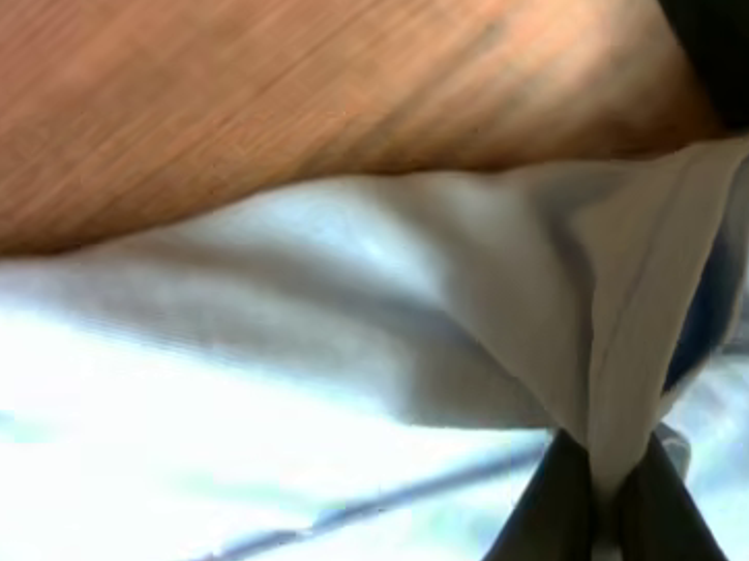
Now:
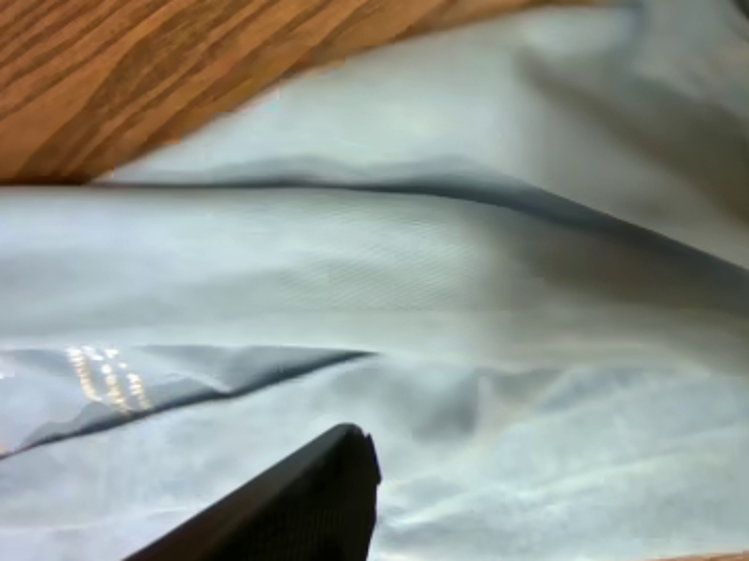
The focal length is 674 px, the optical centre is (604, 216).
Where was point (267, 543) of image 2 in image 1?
on the gripper
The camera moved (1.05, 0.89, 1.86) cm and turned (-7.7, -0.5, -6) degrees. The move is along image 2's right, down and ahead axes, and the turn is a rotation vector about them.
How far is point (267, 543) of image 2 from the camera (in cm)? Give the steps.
Match in image 1: it moves with the camera, so can't triangulate
Depth ~ 6.7 cm
